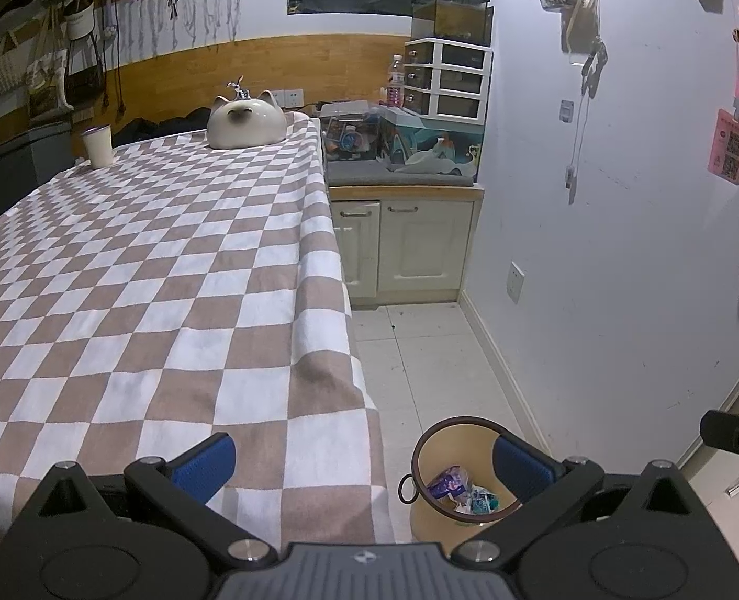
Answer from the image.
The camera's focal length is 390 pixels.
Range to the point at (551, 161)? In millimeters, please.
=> 897 mm
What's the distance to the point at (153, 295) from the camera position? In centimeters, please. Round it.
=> 28 cm
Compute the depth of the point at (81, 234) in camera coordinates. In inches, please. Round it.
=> 16 in
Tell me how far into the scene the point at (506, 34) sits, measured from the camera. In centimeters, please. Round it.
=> 98 cm
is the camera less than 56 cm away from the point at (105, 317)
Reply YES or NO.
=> YES
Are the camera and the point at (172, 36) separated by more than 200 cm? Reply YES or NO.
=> NO
